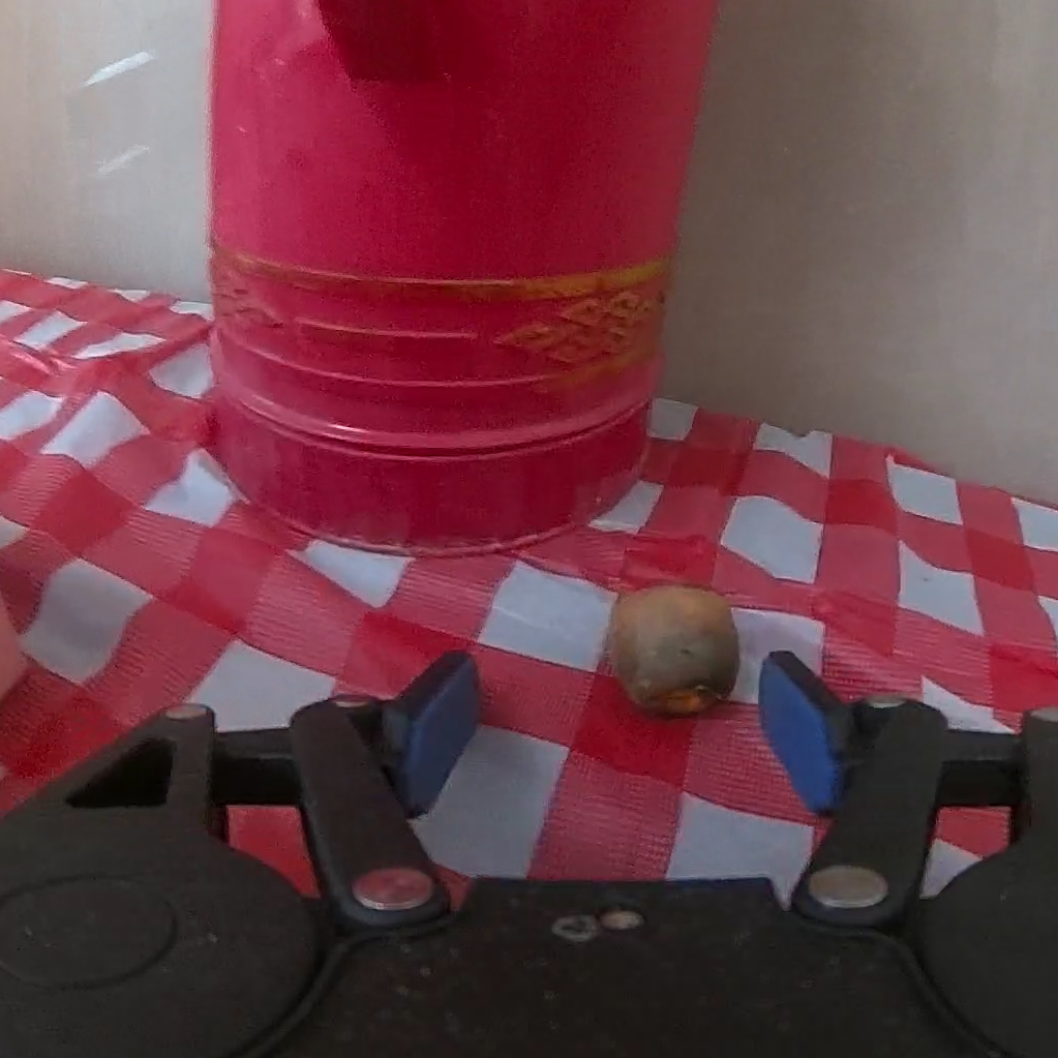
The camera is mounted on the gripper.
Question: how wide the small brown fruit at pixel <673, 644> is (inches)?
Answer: About 1.2 inches.

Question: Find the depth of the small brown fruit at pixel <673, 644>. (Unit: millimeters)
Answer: About 163 millimeters.

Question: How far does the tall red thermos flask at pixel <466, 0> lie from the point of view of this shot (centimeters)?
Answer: About 13.2 centimeters.

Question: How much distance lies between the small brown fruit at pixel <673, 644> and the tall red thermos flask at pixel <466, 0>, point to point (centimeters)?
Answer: About 14.2 centimeters.

